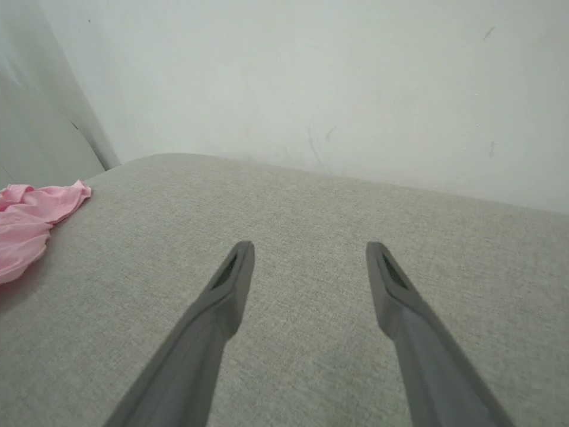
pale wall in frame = yes
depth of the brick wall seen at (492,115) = not in the image
